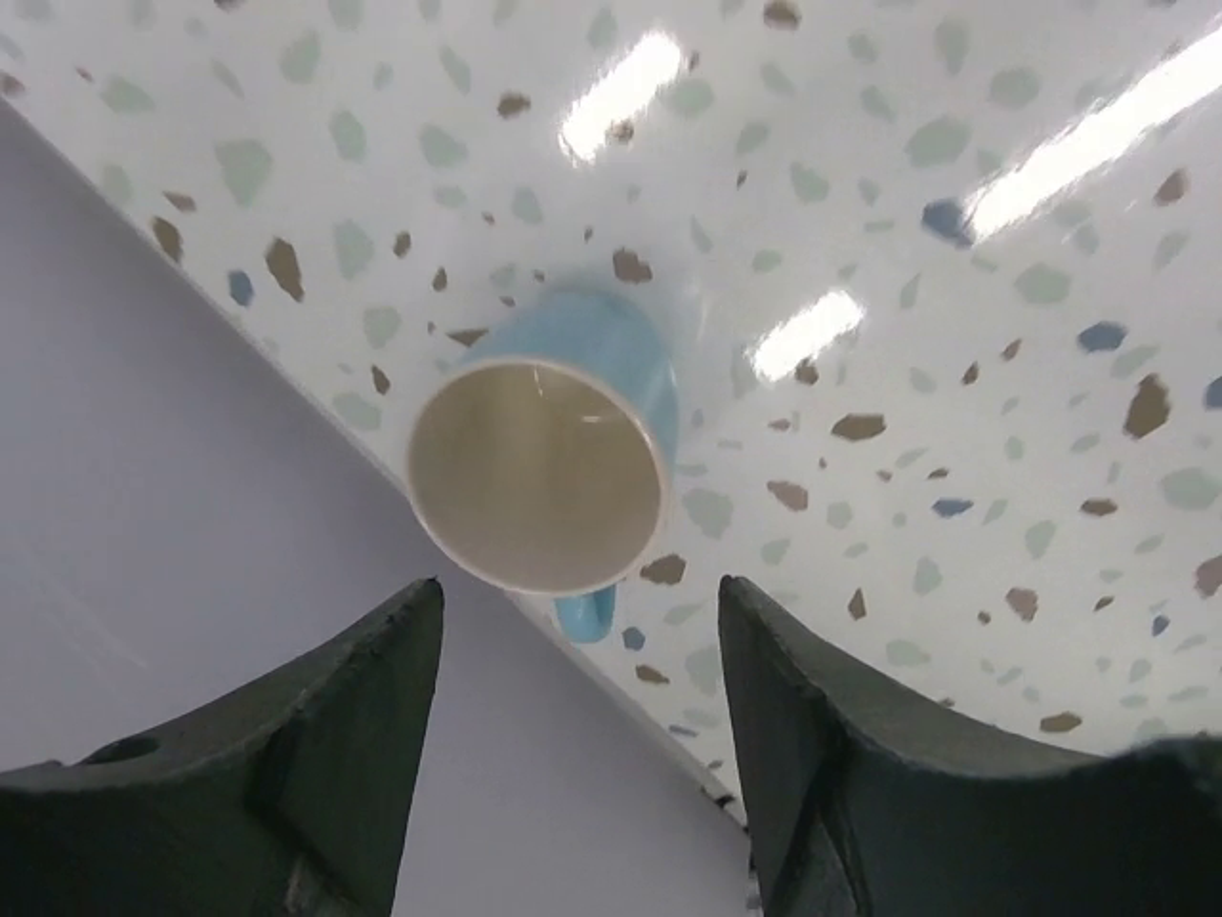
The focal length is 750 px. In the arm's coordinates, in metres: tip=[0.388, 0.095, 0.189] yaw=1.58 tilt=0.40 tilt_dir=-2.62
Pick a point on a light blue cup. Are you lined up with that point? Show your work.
Light blue cup: at (541, 449)
Where the gripper would land: (643, 433)
Gap right in the picture: about -0.050 m
Gap up in the picture: about -0.043 m
Picture right, in the arm's axes = (cos(yaw), sin(yaw)) = (cos(1.58), sin(1.58)) = (-0.009, 1.000)
Picture up, in the arm's axes = (-sin(yaw), cos(yaw)) = (-1.000, -0.009)
Move = gap right * picture right + gap up * picture up = -0.050 * (-0.009, 1.000) + (-0.043) * (-1.000, -0.009) = (0.043, -0.050) m
Target = tip + move = (0.388, 0.095) + (0.043, -0.050) = (0.431, 0.045) m
Length of the move = sqrt(0.043^2 + (-0.050)^2) = 0.066 m
Lined up (within 0.02 m)? 0.066 >= 0.02, so no
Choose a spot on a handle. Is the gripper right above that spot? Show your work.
Handle: at (587, 612)
Where the gripper would land: (643, 433)
Gap right in the picture: about -0.019 m
Gap up in the picture: about -0.073 m
Picture right, in the arm's axes = (cos(yaw), sin(yaw)) = (cos(1.58), sin(1.58)) = (-0.009, 1.000)
Picture up, in the arm's axes = (-sin(yaw), cos(yaw)) = (-1.000, -0.009)
Move = gap right * picture right + gap up * picture up = -0.019 * (-0.009, 1.000) + (-0.073) * (-1.000, -0.009) = (0.073, -0.018) m
Target = tip + move = (0.388, 0.095) + (0.073, -0.018) = (0.461, 0.077) m
Length of the move = sqrt(0.073^2 + (-0.018)^2) = 0.075 m
Lined up (within 0.02 m)? 0.075 >= 0.02, so no
